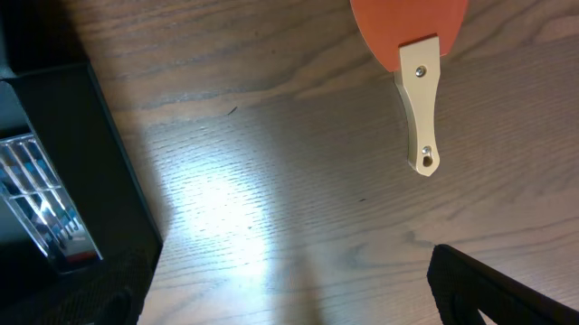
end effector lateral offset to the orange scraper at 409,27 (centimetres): right 9.5
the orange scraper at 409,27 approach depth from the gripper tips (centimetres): 18.2
